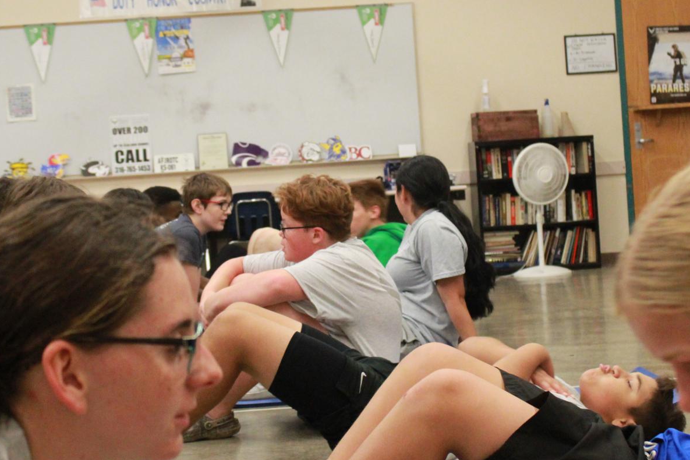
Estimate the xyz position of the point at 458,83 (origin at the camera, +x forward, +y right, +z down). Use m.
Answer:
(8.94, 1.07, -1.38)

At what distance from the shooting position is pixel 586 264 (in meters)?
8.81

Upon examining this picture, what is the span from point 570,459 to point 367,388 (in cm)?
94

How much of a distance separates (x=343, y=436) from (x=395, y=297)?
2.98 ft

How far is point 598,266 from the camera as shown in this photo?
29.1 feet

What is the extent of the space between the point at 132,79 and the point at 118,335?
8.00 metres

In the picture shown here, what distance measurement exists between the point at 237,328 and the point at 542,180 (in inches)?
225

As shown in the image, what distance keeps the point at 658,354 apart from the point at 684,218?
169 mm

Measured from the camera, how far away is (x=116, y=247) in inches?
37.8

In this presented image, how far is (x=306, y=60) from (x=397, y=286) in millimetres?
5062

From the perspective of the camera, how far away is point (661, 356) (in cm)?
112

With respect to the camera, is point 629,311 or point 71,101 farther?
point 71,101

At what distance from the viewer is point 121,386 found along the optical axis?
982 mm

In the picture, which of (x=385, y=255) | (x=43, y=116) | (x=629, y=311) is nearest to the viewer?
(x=629, y=311)

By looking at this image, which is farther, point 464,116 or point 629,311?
point 464,116

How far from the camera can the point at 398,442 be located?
188 centimetres

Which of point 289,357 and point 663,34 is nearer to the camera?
point 289,357

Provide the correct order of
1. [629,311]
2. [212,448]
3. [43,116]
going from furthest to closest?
[43,116], [212,448], [629,311]

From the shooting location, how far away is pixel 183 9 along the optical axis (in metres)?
8.66

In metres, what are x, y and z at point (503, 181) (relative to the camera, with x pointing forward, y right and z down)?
(8.76, 1.46, -0.45)

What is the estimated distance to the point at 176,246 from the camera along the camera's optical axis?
1080 millimetres

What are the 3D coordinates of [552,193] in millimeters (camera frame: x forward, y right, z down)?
(8019, 1745, -312)

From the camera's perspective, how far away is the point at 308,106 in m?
8.72
